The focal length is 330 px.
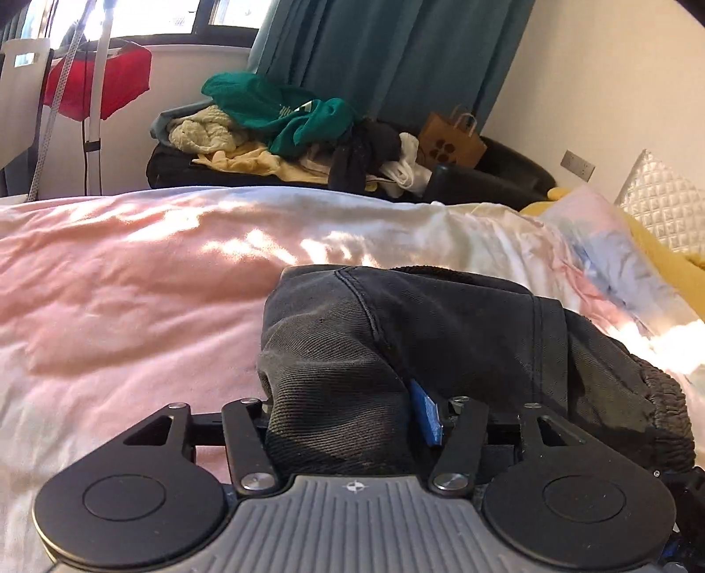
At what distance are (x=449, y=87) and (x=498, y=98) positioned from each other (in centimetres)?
35.4

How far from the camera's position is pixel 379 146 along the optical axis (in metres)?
1.080

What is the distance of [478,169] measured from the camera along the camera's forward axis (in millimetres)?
1508

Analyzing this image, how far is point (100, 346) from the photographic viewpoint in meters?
0.194

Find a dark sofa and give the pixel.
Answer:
(494, 176)

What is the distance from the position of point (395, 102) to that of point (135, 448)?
1725mm

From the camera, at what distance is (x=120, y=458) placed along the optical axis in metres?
0.057

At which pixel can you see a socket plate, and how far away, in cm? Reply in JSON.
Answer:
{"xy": [577, 165], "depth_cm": 116.5}

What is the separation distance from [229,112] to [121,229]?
1.010 meters

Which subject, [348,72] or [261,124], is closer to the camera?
[261,124]

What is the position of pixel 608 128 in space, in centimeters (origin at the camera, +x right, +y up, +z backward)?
(111.3, 78.2, -96.1)

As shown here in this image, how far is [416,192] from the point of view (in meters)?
1.096

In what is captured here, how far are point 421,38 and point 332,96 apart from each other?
0.561 m

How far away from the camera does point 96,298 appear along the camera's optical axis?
0.711 ft

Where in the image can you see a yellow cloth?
[660, 260]

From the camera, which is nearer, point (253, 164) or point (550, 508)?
point (550, 508)

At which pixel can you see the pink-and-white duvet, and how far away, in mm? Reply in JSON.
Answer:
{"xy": [132, 282], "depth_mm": 242}

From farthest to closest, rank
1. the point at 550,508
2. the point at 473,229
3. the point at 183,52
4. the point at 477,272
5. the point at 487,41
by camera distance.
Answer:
the point at 487,41 > the point at 183,52 > the point at 473,229 > the point at 477,272 > the point at 550,508

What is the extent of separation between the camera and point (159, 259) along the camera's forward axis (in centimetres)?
26.7

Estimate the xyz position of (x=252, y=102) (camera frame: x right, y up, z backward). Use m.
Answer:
(-0.391, 0.769, -1.027)

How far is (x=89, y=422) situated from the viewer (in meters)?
0.150
